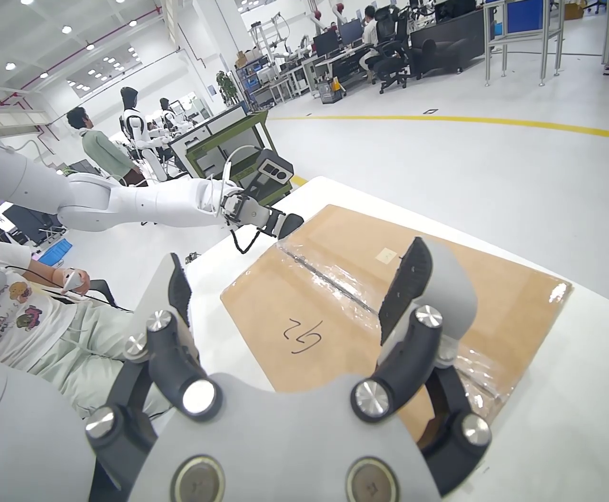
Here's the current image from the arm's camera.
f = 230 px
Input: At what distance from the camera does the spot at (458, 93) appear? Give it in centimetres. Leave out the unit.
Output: 231.9
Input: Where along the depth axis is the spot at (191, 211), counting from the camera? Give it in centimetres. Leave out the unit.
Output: 48.6
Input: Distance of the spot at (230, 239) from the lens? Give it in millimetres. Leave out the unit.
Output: 807
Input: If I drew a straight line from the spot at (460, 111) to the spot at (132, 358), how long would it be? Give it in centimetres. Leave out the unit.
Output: 287.8
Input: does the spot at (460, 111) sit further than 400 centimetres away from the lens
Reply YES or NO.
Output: NO
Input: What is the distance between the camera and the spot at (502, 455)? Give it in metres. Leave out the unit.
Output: 0.217
